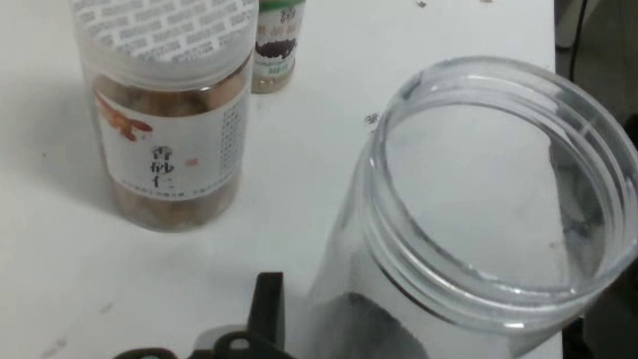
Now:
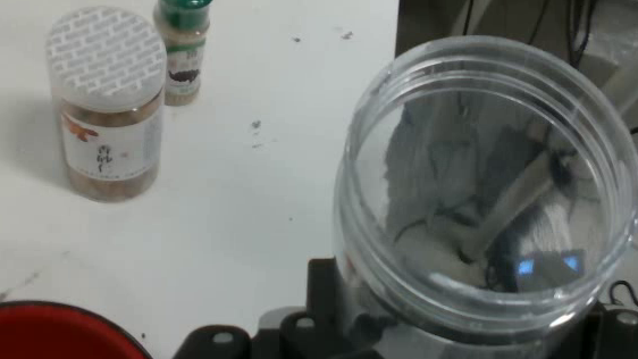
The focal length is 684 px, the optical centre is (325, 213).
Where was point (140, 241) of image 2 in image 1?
[213, 288]
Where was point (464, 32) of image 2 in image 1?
[577, 19]
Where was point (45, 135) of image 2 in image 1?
[83, 135]
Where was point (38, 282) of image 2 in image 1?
[64, 353]
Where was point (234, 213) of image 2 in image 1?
hidden
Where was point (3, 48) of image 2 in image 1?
[30, 17]
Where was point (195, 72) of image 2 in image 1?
[291, 43]
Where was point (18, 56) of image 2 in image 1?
[49, 27]
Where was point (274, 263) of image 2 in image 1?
hidden
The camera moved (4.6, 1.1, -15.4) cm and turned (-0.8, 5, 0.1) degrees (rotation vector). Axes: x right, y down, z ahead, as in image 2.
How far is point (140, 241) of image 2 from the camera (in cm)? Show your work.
Match in image 1: (213, 288)
Lens distortion: small
Without the rotation = (213, 288) rotated by (0.8, -5, -0.1) degrees = (151, 280)
Parallax in y = 280 − 241 = 39 px
Pixels from centre = 280 − 213 = 67 px
Depth = (focal length × move down − pixels from centre × move ahead) / parallax = (684 × 1.1 − 67 × (-15.4)) / 39 = (752.4 − (-1031.8)) / 39 = 1784.2 / 39 = 45.7 cm
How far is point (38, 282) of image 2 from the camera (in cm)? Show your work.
Match in image 1: (64, 353)
Lens distortion: small
Without the rotation = (64, 353) rotated by (0.8, -5, -0.1) degrees = (-6, 349)
Parallax in y = 349 − 282 = 67 px
Pixels from centre = 349 − 213 = 136 px
Depth = (focal length × move down − pixels from centre × move ahead) / parallax = (684 × 1.1 − 136 × (-15.4)) / 67 = (752.4 − (-2094.4)) / 67 = 2846.8 / 67 = 42.5 cm
